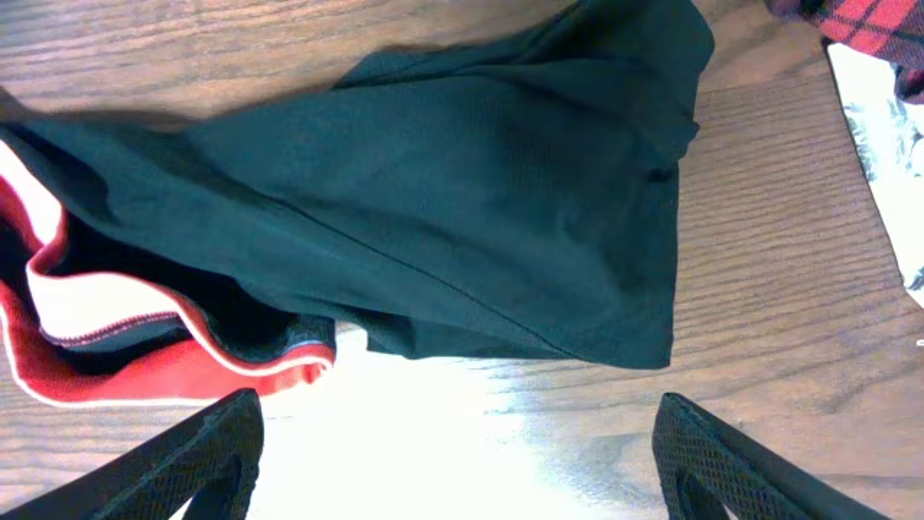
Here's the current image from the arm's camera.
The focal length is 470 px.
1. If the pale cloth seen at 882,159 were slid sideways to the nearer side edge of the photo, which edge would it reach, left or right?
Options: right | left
right
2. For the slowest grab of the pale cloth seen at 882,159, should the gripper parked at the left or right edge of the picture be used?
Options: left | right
left
